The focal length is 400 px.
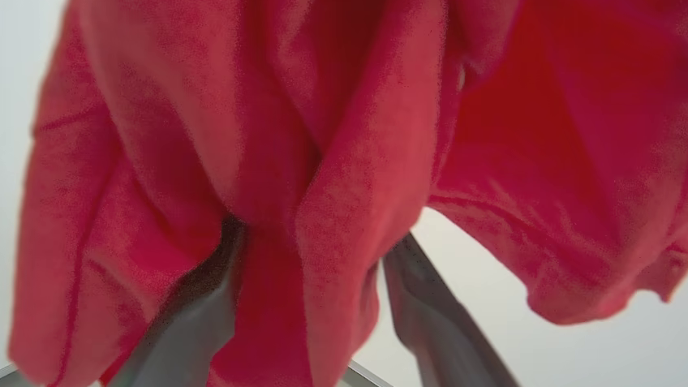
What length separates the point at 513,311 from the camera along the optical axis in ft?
1.970

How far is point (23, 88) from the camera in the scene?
440 millimetres

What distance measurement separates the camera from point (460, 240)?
601mm

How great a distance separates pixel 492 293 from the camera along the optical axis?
23.99 inches

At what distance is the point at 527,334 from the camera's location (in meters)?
0.598

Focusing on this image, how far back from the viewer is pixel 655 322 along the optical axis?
52.5 centimetres

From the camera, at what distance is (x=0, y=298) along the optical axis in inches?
20.02

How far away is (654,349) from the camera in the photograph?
53.2 centimetres
